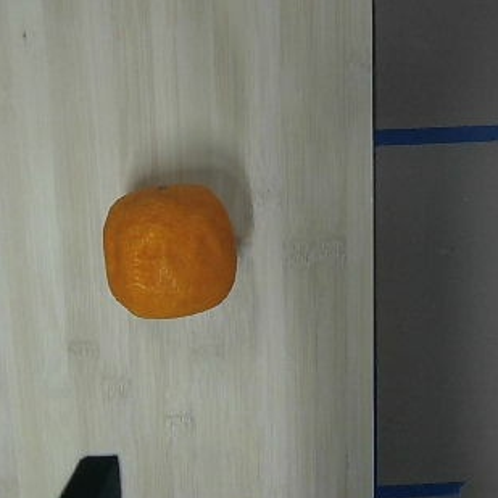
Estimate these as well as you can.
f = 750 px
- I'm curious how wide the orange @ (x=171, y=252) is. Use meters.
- 0.069 meters.
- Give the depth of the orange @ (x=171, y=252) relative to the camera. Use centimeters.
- 37.9 centimeters.
